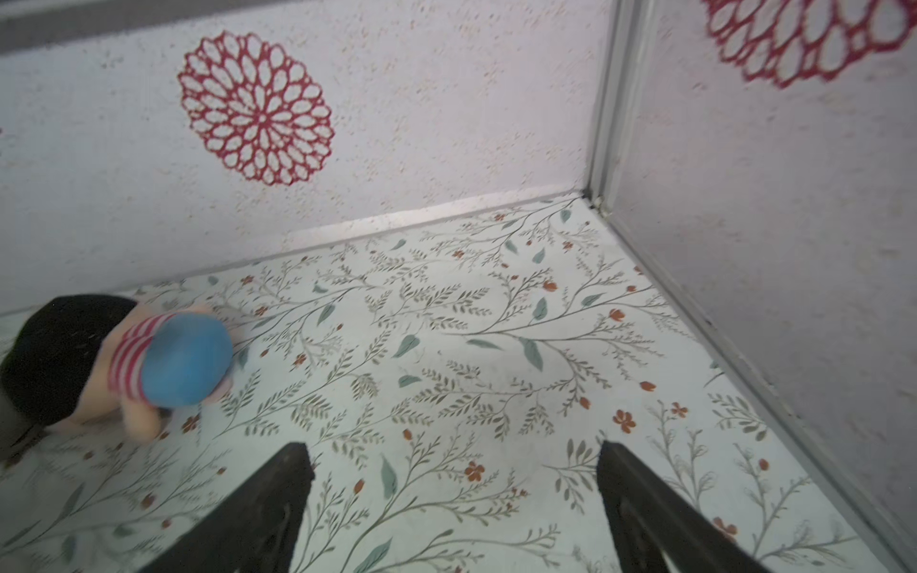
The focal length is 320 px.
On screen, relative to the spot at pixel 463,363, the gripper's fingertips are lower.
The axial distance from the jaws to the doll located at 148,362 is 15.8cm.
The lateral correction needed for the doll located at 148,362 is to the left.
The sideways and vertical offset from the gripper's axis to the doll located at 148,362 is 27.4cm to the left and 9.9cm down.
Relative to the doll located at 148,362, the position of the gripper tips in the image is lower.
